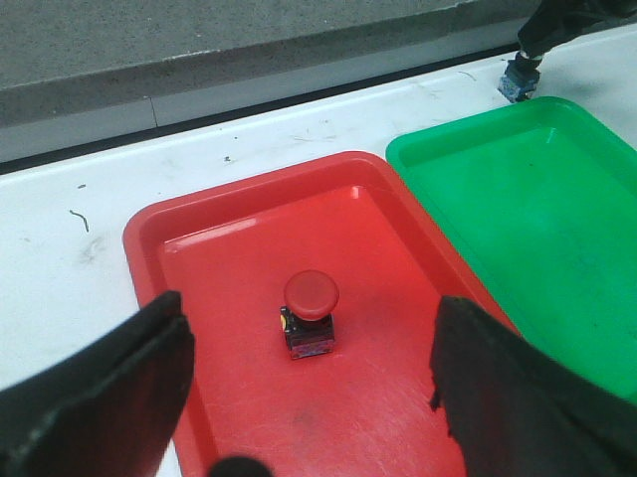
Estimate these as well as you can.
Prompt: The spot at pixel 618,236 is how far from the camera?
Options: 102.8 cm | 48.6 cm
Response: 48.6 cm

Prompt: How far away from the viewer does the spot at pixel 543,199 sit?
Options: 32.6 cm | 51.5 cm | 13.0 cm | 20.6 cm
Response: 51.5 cm

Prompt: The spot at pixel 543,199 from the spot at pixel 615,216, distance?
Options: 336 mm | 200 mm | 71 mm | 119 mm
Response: 71 mm

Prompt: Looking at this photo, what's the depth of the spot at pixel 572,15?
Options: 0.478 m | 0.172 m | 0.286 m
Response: 0.478 m

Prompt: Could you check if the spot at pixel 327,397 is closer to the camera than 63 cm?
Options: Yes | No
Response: Yes

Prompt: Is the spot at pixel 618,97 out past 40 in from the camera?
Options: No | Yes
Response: No

